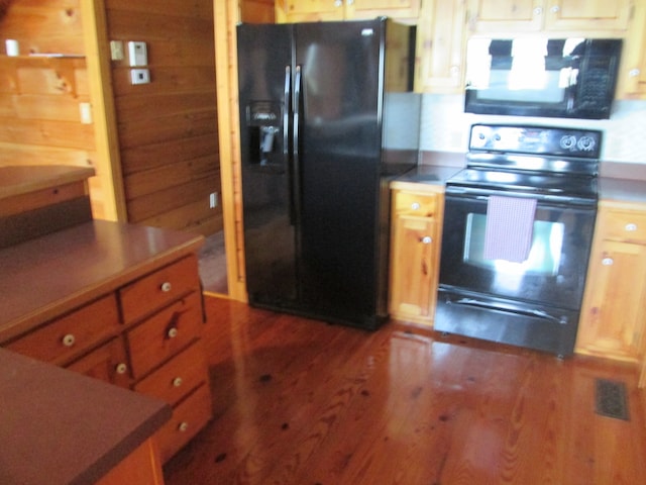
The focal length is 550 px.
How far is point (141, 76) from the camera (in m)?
3.559
